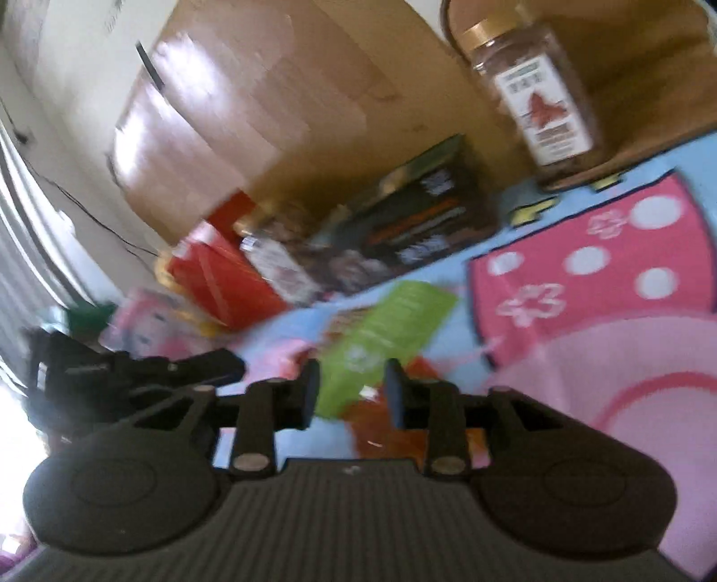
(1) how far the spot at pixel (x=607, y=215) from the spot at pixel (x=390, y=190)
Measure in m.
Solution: 0.191
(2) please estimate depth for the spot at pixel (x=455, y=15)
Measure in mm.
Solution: 271
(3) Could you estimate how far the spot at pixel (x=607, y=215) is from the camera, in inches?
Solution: 7.2
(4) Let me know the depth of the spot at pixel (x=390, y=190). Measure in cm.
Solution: 29.9
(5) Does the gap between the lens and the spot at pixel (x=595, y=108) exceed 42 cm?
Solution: No.
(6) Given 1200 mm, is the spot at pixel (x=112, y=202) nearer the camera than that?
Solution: Yes.
